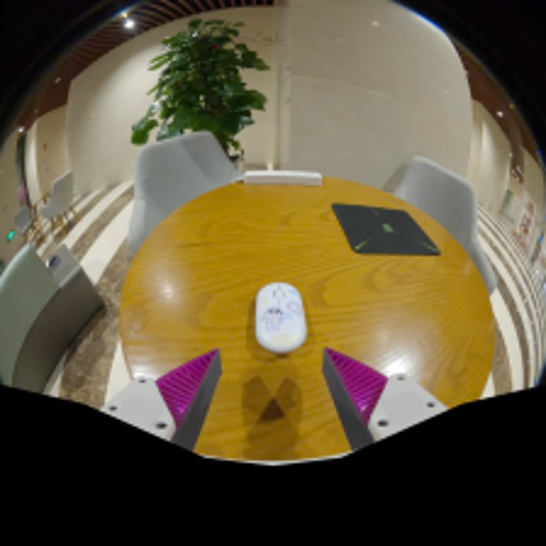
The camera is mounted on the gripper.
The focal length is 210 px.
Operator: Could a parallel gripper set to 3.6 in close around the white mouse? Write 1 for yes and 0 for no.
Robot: 1
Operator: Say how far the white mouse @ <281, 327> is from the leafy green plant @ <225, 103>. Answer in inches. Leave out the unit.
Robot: 65
